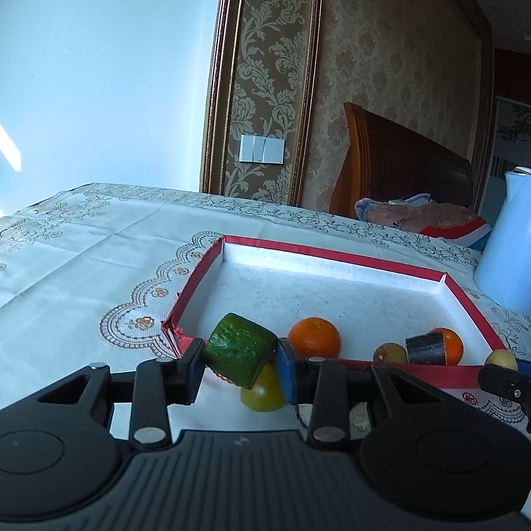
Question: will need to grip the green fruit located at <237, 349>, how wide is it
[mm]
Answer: 28mm

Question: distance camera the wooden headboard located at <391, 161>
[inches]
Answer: 50.4in

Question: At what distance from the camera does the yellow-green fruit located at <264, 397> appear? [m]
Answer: 0.184m

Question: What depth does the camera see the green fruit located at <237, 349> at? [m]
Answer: 0.134m

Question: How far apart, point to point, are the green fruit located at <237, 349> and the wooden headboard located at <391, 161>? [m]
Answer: 1.474m

